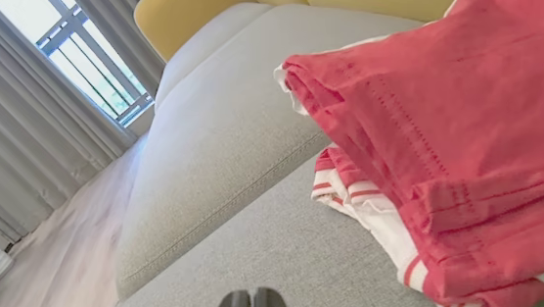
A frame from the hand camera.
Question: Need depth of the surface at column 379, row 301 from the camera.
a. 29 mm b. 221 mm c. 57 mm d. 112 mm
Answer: b

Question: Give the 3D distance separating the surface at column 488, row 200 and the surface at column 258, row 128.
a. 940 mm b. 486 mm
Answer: b

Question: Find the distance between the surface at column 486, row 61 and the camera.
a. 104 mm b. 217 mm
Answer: b

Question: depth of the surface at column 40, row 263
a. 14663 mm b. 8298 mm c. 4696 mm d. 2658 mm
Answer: d

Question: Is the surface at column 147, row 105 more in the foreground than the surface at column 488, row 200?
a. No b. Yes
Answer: a

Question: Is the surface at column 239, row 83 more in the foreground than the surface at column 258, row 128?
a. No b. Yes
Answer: a

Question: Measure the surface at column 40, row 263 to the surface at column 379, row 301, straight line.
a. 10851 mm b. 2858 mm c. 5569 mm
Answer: b

